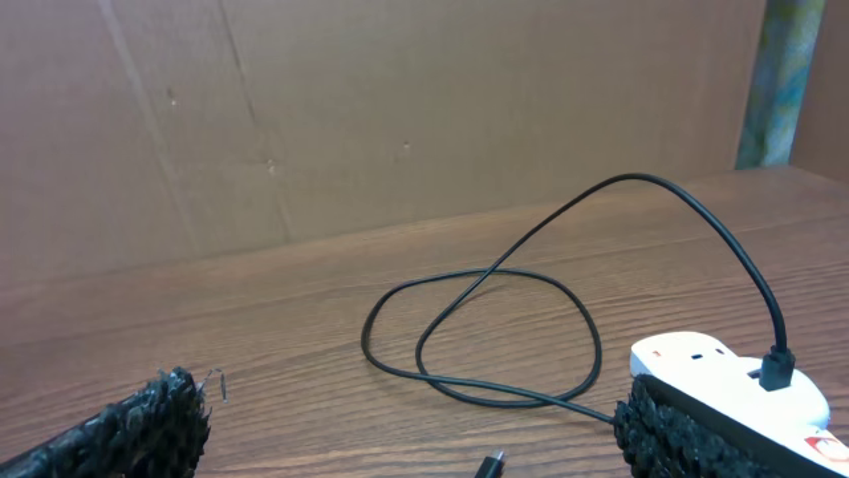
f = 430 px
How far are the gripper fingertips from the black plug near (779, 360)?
13.6 centimetres

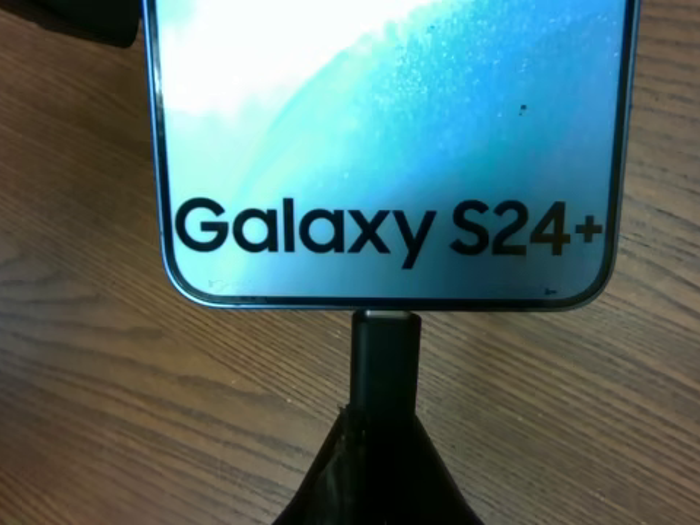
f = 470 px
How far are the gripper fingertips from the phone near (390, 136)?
5.8 centimetres

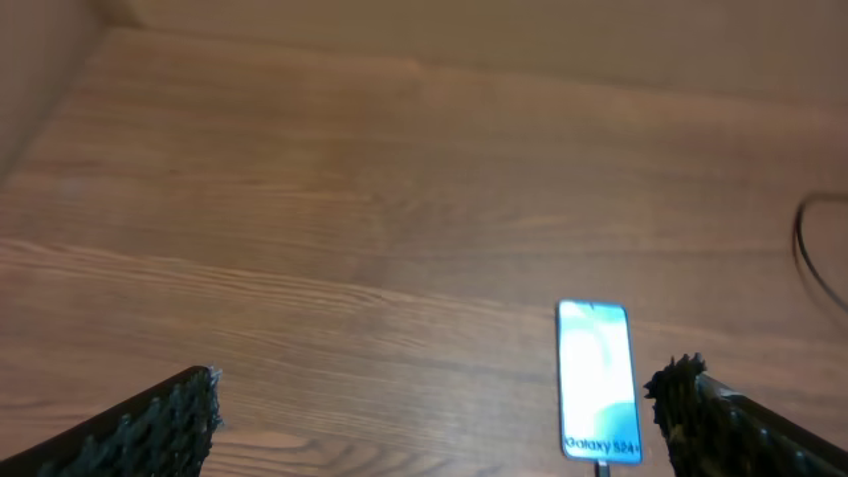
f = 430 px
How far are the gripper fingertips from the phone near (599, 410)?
40.2 centimetres

